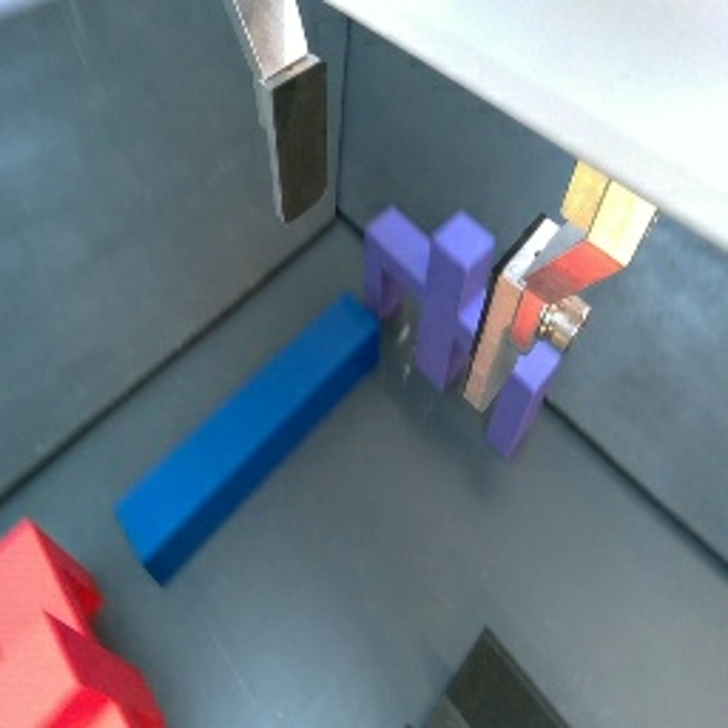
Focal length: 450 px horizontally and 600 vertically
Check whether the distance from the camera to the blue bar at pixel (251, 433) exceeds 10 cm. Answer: Yes.
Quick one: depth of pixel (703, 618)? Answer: Roughly 27.6 cm.
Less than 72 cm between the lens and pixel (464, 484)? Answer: Yes.
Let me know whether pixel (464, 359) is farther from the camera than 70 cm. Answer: No.
